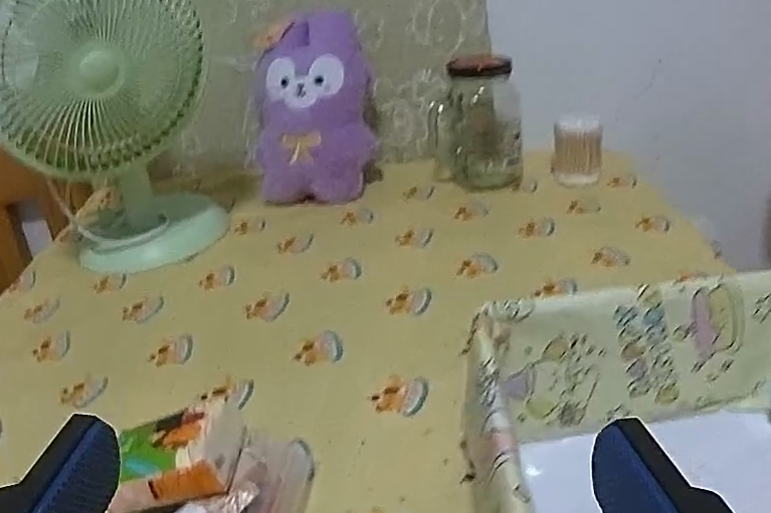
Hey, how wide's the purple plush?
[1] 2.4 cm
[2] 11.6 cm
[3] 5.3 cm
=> 2
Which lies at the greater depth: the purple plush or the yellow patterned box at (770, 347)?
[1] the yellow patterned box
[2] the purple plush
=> 2
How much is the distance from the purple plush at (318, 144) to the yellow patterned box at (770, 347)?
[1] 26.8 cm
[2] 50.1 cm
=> 2
